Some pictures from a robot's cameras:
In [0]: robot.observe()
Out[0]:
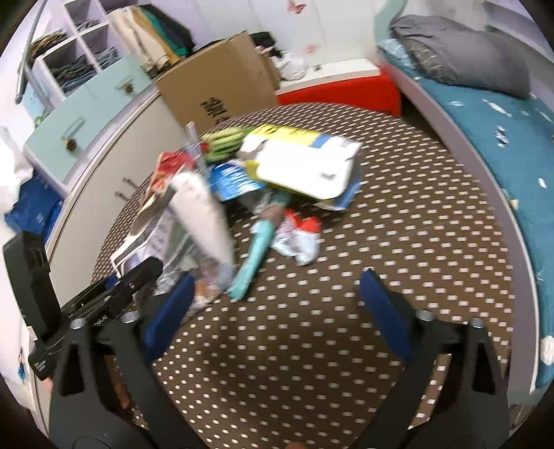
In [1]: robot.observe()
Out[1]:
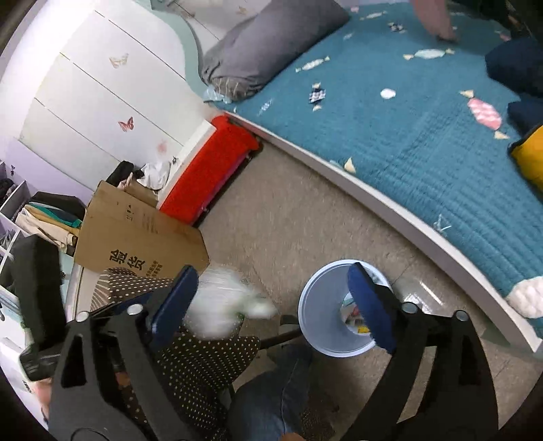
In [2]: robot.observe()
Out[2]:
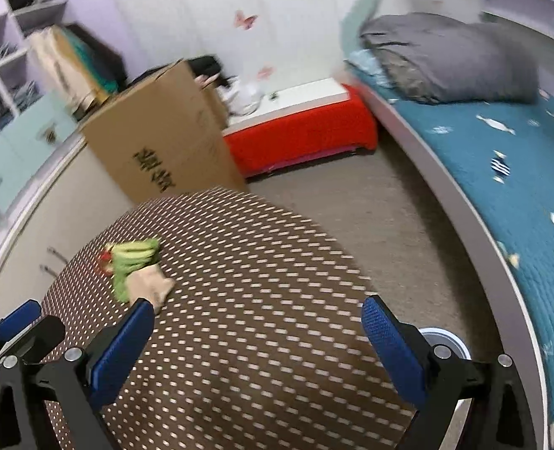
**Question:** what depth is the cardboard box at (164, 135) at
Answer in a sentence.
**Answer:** In camera coordinates, the cardboard box at (164, 135) has a depth of 0.863 metres.

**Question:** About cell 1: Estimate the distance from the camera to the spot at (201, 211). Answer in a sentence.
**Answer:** The distance from the camera to the spot at (201, 211) comes out to 1.460 metres.

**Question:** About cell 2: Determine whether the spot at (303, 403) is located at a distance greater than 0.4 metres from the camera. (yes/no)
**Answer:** no

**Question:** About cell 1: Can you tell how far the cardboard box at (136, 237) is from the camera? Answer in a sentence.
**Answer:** The photo places the cardboard box at (136, 237) at a depth of 0.963 metres.

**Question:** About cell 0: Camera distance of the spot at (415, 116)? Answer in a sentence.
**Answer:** Relative to the camera, the spot at (415, 116) sits at a depth of 1.174 metres.

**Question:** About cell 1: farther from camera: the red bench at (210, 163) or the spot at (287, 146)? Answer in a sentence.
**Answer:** Of the two, the red bench at (210, 163) and the spot at (287, 146), the farther is the red bench at (210, 163).

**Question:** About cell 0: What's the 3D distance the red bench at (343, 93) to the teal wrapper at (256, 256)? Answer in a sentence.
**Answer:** The estimated distance from the teal wrapper at (256, 256) to the red bench at (343, 93) is 1.273 metres.

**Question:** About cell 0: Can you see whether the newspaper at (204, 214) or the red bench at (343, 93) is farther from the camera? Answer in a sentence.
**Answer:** Out of the newspaper at (204, 214) and the red bench at (343, 93), the one further from the camera is the red bench.

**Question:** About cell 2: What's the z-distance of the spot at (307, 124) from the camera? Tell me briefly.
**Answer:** The spot at (307, 124) is at a depth of 1.229 metres.

